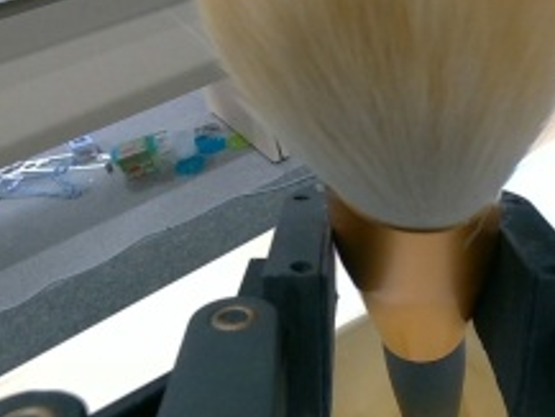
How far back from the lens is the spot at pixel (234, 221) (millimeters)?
1602 millimeters.
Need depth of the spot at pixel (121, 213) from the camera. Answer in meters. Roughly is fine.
1.76 meters.
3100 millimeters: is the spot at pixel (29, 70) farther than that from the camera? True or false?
False.
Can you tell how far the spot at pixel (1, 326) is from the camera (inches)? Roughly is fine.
58 inches.
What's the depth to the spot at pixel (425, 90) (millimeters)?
60 millimeters.
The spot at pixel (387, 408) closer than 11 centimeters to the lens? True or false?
False.
